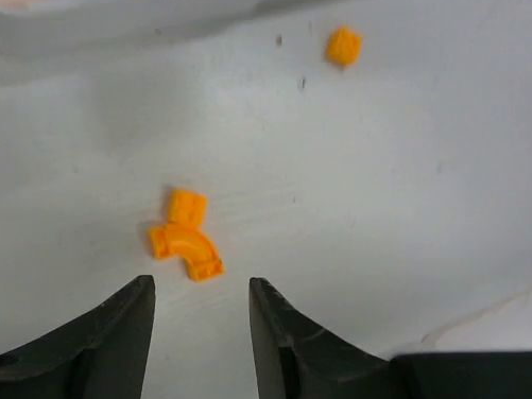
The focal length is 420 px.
Turn the image a quarter turn anticlockwise: which of the tiny orange brick near x=344, y=44 or the orange curved lego near x=172, y=239 is then nearer the right-hand edge?
Options: the orange curved lego | the tiny orange brick
the orange curved lego
To carry the tiny orange brick near x=344, y=44 over to the orange curved lego near x=172, y=239, should the arm head toward the left side of the frame?
Options: no | yes
yes
Suppose the orange curved lego near x=172, y=239 leans over sideways onto the tiny orange brick near x=344, y=44. Which side of the orange curved lego near x=172, y=239 should be propped, right or left, camera's view?
Options: left | right
right
